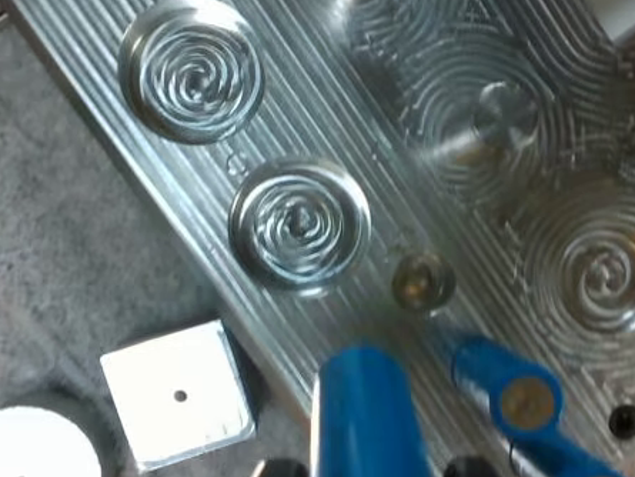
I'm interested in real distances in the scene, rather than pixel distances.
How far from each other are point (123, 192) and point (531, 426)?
0.537 feet

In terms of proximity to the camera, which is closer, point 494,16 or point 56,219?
point 494,16

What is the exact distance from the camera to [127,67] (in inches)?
9.68

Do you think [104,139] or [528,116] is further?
[104,139]

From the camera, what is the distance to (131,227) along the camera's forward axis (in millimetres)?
302

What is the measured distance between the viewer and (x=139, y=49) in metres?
0.25

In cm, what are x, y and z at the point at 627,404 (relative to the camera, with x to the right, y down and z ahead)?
(9.1, 4.9, 25.4)

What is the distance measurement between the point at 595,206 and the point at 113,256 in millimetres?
160

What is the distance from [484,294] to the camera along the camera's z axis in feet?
0.82

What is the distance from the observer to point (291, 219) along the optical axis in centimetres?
25.1

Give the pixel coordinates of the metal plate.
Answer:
(463, 144)

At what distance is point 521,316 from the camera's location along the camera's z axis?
25.1 centimetres

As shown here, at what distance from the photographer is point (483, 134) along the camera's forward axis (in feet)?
0.69

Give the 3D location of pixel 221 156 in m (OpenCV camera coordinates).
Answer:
(-0.027, -0.023, 0.247)

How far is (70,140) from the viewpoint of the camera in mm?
300

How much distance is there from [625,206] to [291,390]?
0.11 metres

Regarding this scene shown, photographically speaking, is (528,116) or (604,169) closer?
(528,116)

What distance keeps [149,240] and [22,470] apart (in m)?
0.09
